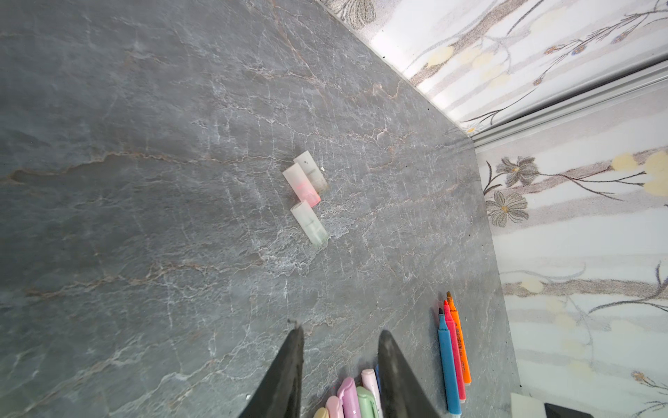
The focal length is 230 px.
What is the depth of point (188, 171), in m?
0.144
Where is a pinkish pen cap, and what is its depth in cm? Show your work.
Pixel: (295, 176)
Edges: (289, 167), (314, 205)
Size in pixels = sqrt((314 - 289)^2 + (205 - 167)^2) = 45 px
Physical size: about 3.5 cm
Distance = focal length * physical size / size in pixels = 230 * 3.5 / 45 = 17.9 cm
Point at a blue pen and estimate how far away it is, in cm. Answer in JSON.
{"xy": [444, 334], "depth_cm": 30.9}
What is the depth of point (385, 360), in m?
0.078
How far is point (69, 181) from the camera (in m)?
0.108
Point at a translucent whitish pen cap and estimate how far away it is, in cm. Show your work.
Pixel: (309, 222)
Edges: (297, 203), (323, 243)
Size in pixels = sqrt((323 - 297)^2 + (243 - 203)^2) = 48 px
Physical size: about 3.7 cm
Distance = focal length * physical size / size in pixels = 230 * 3.7 / 48 = 17.7 cm
